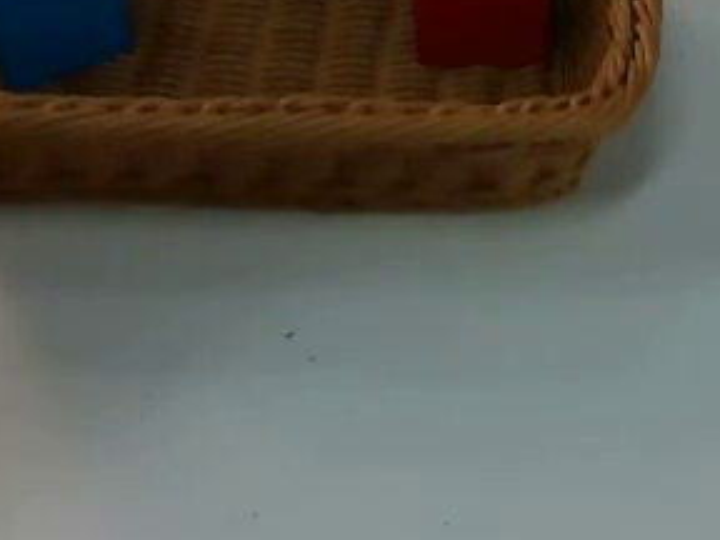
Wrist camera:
**How far is the point at (x=276, y=283) from me, looking through this camera? A rough figure will do.**
roughly 52 cm

**Camera-to-point at (x=451, y=268) range? A rough figure will do.**
roughly 52 cm

**Between the point at (x=276, y=283) and the point at (x=136, y=393), how far is it? A rough figure will do.**
roughly 6 cm

**The point at (x=311, y=163) — depth? A rough figure will do.**
roughly 51 cm

